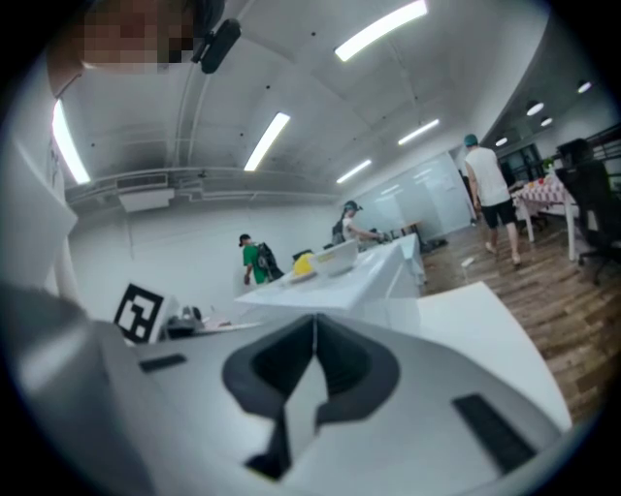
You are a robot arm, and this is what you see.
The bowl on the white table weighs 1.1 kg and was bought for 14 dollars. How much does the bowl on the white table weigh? 1.1 kg
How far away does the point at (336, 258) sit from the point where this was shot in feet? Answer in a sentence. The camera sees the point at (336, 258) at a depth of 0.8 ft.
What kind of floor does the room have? A brown wood-plank floor
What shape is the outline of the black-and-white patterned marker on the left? Roughly square
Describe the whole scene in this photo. A wide fisheye view shows a bright indoor room with white walls, long ceiling lights and white tables, with dark gripper jaws in the foreground. Several people are in the room, including one in a green shirt with a backpack and one in a white sleeveless top and dark shorts walking away. A bowl and something yellow sit on a white table, and a black office chair is on the right.
